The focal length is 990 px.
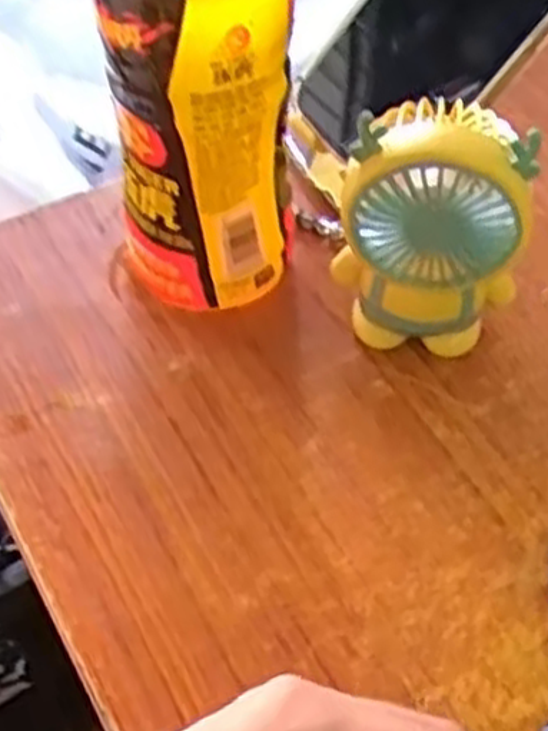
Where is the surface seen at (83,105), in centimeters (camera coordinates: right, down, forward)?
(-14.9, -20.5, 79.8)

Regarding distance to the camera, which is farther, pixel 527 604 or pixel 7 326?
pixel 7 326

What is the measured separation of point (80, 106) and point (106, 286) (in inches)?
15.85

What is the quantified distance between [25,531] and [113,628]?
54 mm

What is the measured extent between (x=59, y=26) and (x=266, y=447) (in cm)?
52.4

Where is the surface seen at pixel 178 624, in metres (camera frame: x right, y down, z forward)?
(-0.033, 0.089, 0.340)

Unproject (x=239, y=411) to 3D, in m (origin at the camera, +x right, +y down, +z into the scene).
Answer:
(-0.014, 0.018, 0.396)

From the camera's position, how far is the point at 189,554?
1.177 feet

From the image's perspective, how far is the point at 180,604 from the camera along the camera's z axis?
0.344 m

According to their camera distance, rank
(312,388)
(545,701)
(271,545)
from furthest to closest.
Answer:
(312,388) → (271,545) → (545,701)

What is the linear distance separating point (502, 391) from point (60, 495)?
17.9cm

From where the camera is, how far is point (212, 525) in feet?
1.201

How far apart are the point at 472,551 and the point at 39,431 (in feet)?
0.567

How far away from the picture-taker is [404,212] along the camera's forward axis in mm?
352

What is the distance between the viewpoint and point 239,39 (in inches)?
12.97

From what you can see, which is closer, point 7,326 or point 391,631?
point 391,631

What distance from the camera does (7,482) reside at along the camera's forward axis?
377mm

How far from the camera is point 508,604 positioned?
344 mm

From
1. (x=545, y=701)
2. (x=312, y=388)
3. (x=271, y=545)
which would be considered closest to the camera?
(x=545, y=701)

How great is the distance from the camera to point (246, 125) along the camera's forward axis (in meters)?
0.356

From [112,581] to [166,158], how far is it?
15.6 cm

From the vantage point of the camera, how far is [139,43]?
33.5cm

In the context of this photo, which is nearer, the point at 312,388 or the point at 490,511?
the point at 490,511
